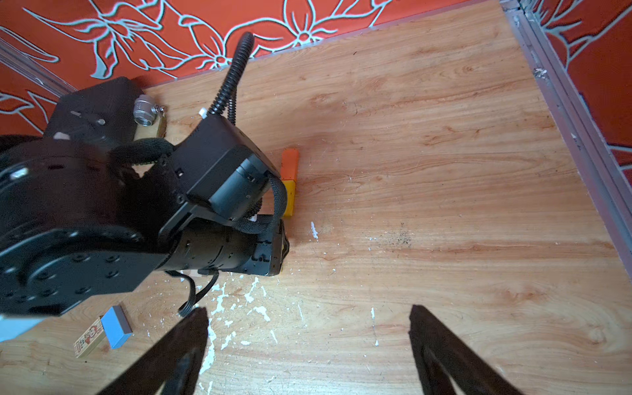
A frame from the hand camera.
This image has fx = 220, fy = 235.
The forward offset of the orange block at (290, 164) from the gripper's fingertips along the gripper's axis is 0.33 m.
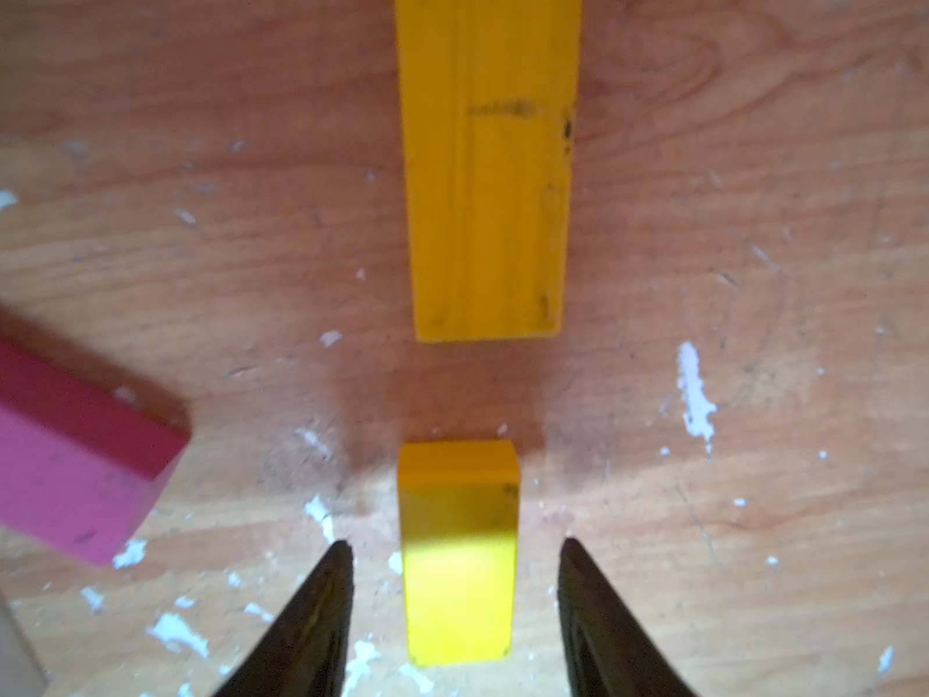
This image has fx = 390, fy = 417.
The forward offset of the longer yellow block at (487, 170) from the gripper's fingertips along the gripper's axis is 0.01 m.
